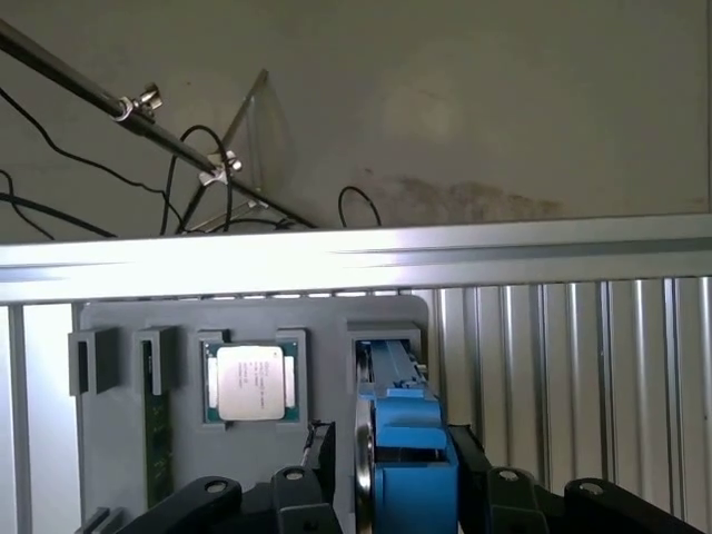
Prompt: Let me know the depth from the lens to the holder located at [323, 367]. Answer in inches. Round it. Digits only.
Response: 10

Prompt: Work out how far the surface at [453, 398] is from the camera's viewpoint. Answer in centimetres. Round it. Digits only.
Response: 27

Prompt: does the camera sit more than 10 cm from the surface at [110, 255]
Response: Yes.

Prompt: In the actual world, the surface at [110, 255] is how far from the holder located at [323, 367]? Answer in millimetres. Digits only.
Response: 148

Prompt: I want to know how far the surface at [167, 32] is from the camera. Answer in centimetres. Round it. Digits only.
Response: 110

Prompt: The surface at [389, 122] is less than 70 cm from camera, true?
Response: No.

